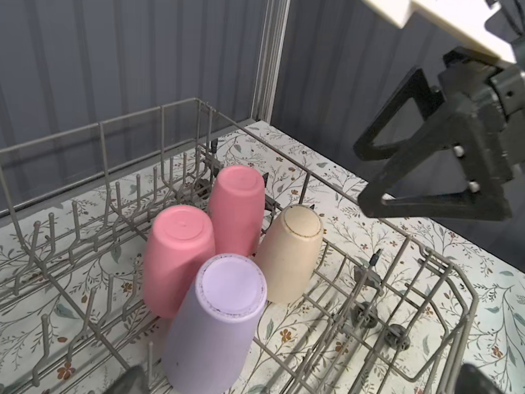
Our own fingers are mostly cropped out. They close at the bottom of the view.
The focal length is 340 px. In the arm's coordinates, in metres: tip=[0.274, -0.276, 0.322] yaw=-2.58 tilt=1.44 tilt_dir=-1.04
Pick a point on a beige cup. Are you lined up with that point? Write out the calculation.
Beige cup: at (288, 253)
Where the gripper would land if lowered vertically: below the picture
Error right in the picture ≈ 0.024 m
Error up in the picture ≈ 0.233 m
Picture right, in the arm's axes = (cos(yaw), sin(yaw)) = (cos(-2.58), sin(-2.58)) = (-0.846, -0.533)
Picture up, in the arm's axes = (-sin(yaw), cos(yaw)) = (0.533, -0.846)
Move = error right × picture right + error up × picture up = 0.024 × (-0.846, -0.533) + 0.233 × (0.533, -0.846) = (0.104, -0.210) m
Target = tip + move = (0.274, -0.276) + (0.104, -0.210) = (0.378, -0.486) m
Length of the move = √(0.104² + (-0.210)²) = 0.234 m
Lined up (within 0.02 m)? 0.234 ≥ 0.02, so no
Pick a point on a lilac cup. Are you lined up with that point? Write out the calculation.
Lilac cup: at (213, 326)
Where the gripper would land if lowered vertically: below the picture
Error right in the picture ≈ -0.038 m
Error up in the picture ≈ 0.118 m
Picture right, in the arm's axes = (cos(yaw), sin(yaw)) = (cos(-2.58), sin(-2.58)) = (-0.846, -0.533)
Picture up, in the arm's axes = (-sin(yaw), cos(yaw)) = (0.533, -0.846)
Move = error right × picture right + error up × picture up = -0.038 × (-0.846, -0.533) + 0.118 × (0.533, -0.846) = (0.095, -0.080) m
Target = tip + move = (0.274, -0.276) + (0.095, -0.080) = (0.369, -0.356) m
Length of the move = √(0.095² + (-0.080)²) = 0.124 m
Lined up (within 0.02 m)? 0.124 ≥ 0.02, so no
